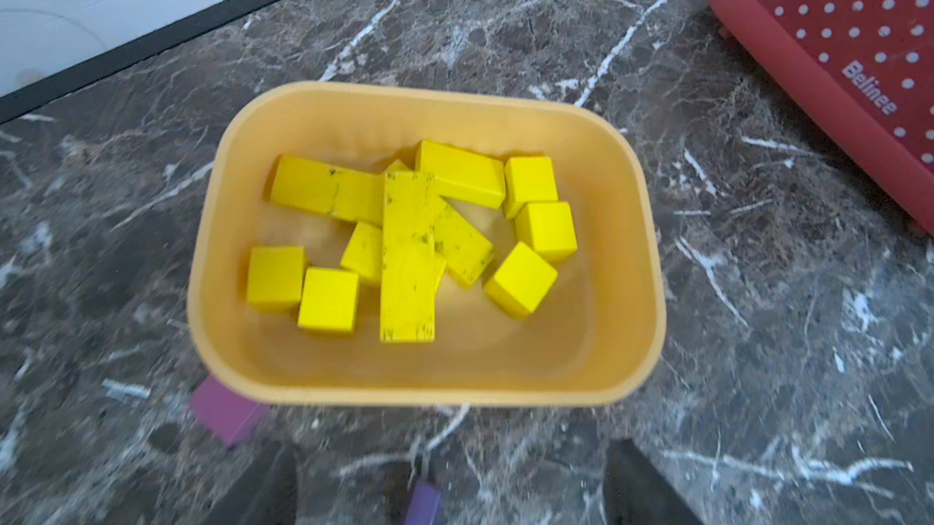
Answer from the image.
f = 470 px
Query: do i go right to grab the orange-yellow tub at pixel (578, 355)?
Result: yes
Query: The orange-yellow tub: how far in front of the fingers, along the direction the hand points in millimeters? Reply in plain English.
Result: Something like 163 millimeters.
Query: If I wanted my jaws lined up with the scuffed yellow building block at pixel (522, 280), how far would I slide sideways in millimeters? Reply in plain English.
Result: 44 millimeters to the right, approximately.
